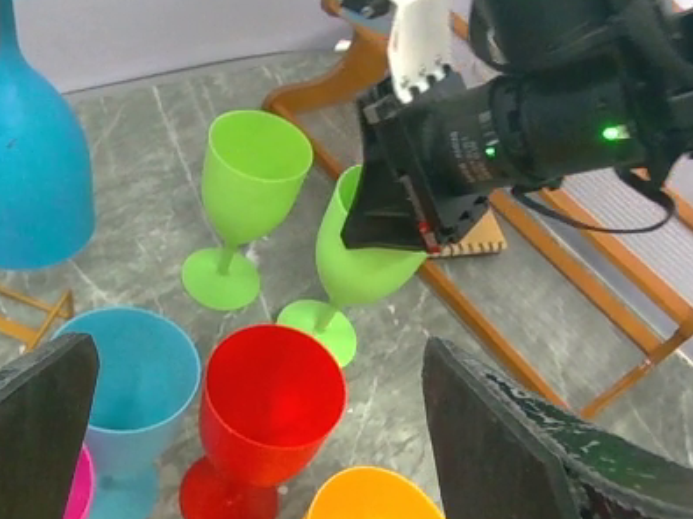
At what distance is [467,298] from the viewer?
729 millimetres

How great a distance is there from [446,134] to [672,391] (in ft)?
1.676

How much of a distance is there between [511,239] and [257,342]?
46.8 centimetres

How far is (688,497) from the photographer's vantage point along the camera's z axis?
7.1 cm

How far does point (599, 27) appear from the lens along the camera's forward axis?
0.301 meters

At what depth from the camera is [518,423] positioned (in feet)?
0.322

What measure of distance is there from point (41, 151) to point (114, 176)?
14.05 inches

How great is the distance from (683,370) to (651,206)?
20.1cm

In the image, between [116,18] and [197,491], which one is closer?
[197,491]

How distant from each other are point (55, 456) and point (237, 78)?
0.791 metres

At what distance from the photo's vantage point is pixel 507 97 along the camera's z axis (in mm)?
345

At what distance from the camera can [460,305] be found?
69.1 centimetres

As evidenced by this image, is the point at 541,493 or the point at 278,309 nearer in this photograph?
the point at 541,493

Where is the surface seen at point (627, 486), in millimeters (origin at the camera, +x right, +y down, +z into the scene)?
(30, 24, 75)

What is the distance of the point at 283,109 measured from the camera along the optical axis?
804 mm

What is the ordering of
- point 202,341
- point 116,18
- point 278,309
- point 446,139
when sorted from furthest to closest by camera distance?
point 116,18 > point 278,309 > point 202,341 > point 446,139

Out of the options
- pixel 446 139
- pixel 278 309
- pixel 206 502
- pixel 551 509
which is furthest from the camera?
pixel 278 309

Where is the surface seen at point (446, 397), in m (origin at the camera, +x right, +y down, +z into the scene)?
(0.018, 0.026, 0.129)

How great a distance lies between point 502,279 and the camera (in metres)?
0.765

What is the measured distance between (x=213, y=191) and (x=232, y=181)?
30 mm

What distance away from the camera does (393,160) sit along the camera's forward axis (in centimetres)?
39.0

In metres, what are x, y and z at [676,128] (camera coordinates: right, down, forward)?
(0.142, -0.057, 0.310)

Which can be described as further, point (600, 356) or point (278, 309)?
point (600, 356)
